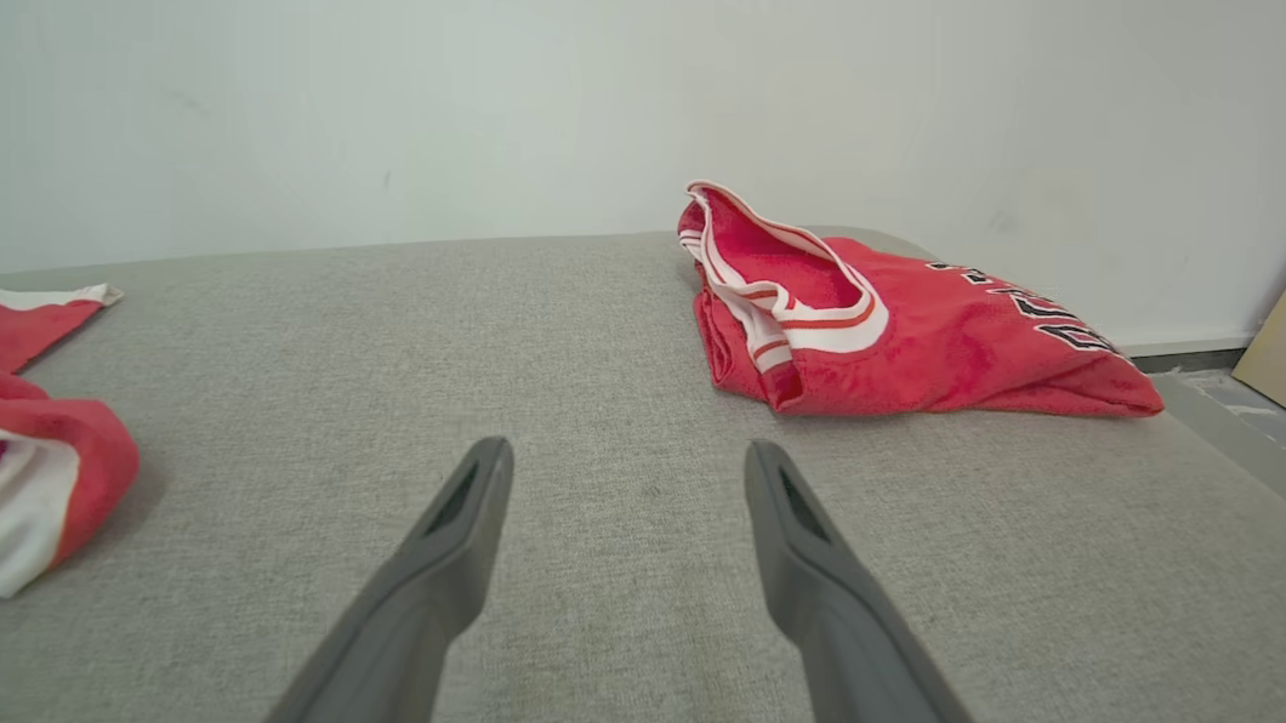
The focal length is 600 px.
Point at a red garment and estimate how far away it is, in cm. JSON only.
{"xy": [849, 331], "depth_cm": 23.9}
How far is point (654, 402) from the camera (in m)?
0.253
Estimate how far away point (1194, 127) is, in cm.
69.1
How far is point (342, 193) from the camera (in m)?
0.569
